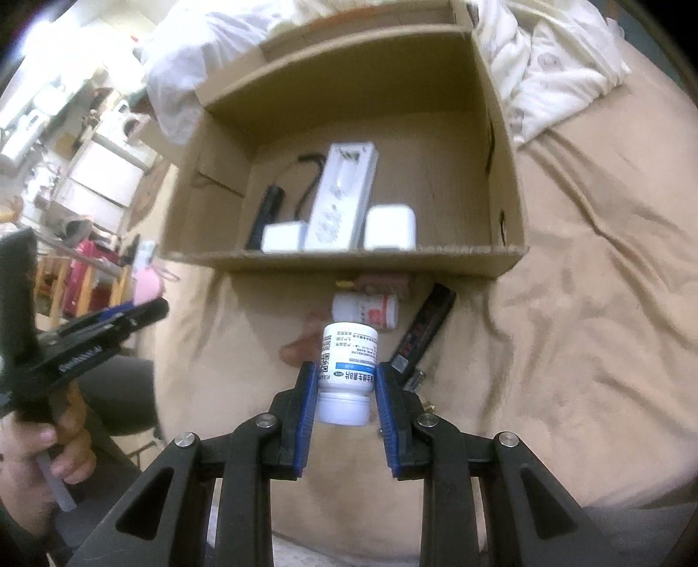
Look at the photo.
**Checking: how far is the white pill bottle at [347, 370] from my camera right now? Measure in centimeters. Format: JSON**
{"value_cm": 11}

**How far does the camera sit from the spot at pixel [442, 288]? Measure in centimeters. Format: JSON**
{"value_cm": 19}

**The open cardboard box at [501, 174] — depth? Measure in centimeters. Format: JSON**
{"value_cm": 13}

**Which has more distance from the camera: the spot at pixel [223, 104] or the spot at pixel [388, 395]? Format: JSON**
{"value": "spot at pixel [223, 104]"}

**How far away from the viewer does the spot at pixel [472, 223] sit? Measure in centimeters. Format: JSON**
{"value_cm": 19}

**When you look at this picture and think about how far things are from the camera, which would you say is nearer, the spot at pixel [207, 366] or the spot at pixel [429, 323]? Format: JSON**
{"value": "spot at pixel [429, 323]"}

